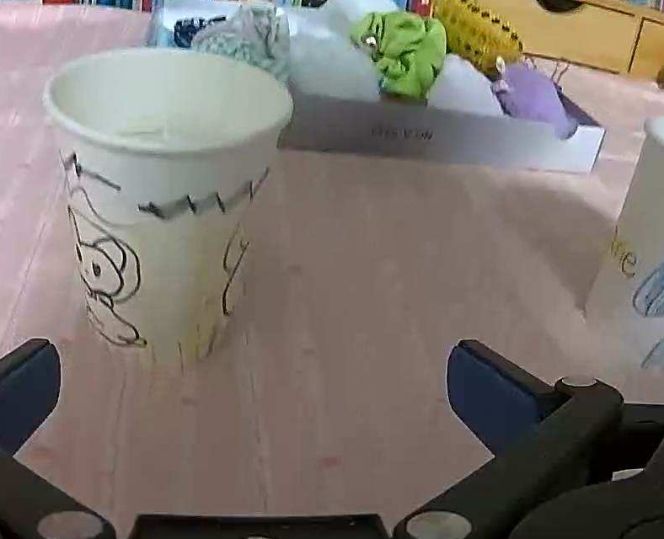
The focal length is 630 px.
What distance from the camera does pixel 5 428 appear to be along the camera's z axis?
10.4 centimetres

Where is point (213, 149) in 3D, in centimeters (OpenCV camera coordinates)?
(-3.0, -3.0, 15.5)

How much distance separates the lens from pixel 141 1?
54.2cm

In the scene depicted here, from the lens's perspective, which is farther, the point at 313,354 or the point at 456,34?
the point at 456,34

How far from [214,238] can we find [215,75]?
60 millimetres

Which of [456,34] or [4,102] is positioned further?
[456,34]

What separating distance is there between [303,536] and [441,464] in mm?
139

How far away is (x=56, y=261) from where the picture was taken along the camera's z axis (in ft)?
0.768

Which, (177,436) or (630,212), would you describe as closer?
(177,436)

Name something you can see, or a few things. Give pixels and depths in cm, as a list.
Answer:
- black line drawing [168, 208]: 16.2 cm
- shallow white tray [440, 143]: 35.8 cm

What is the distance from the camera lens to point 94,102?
0.184 meters

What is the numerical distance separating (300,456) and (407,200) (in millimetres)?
170

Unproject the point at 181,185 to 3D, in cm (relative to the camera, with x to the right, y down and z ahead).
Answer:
(-3.9, -2.1, 15.8)

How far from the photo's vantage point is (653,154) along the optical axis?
0.707 ft

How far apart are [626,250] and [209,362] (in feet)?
0.550

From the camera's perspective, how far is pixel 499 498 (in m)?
0.070

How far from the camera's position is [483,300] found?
0.874 ft

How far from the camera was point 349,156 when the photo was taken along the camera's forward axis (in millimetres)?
352
